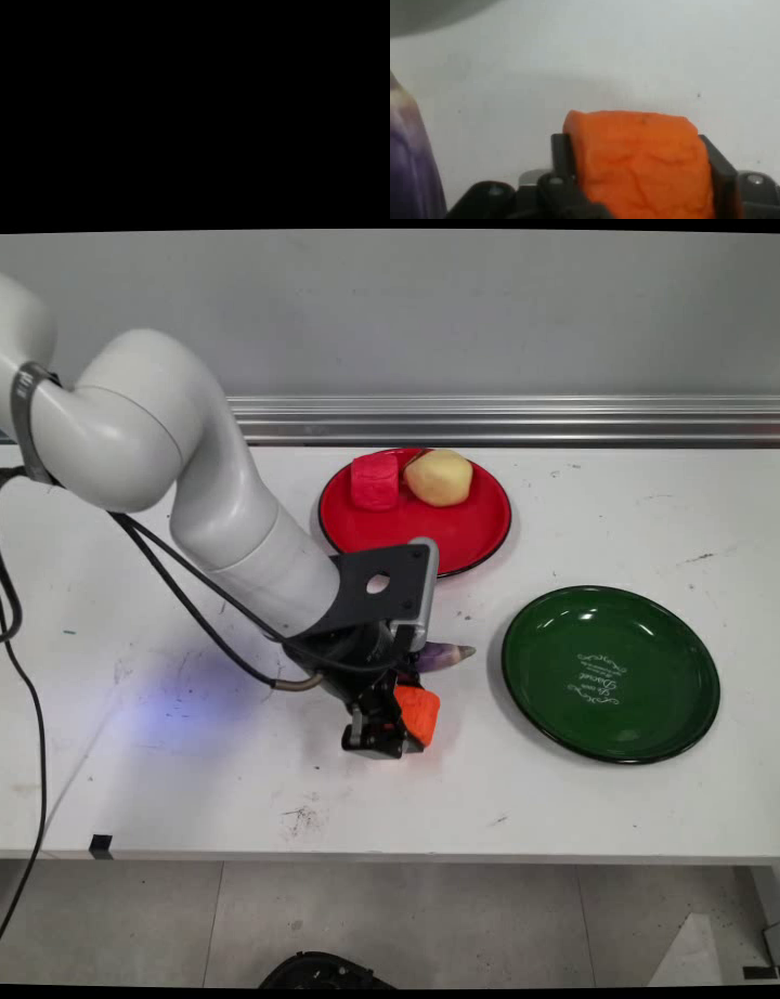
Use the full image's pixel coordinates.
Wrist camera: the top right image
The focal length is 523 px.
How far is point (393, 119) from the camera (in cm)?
24.3
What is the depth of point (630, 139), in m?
0.16
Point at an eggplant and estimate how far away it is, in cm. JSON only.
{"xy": [398, 170], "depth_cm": 23.3}
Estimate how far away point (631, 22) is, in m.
0.26
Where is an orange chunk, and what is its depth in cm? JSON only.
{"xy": [642, 174], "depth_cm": 14.8}
